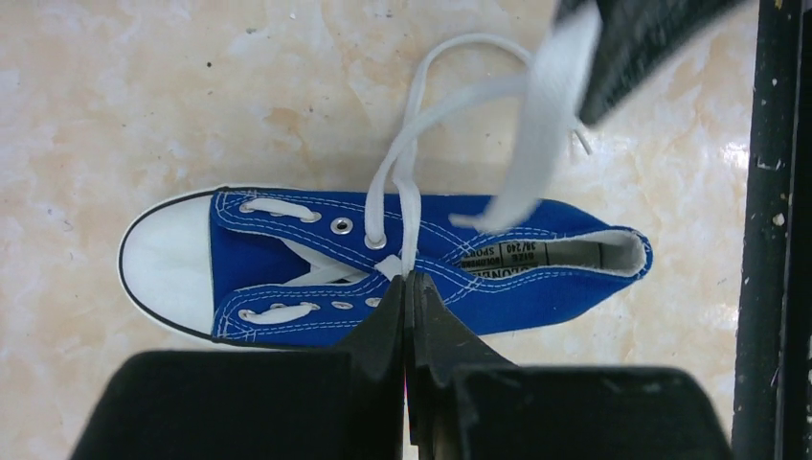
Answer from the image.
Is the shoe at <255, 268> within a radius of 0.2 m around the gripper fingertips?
yes
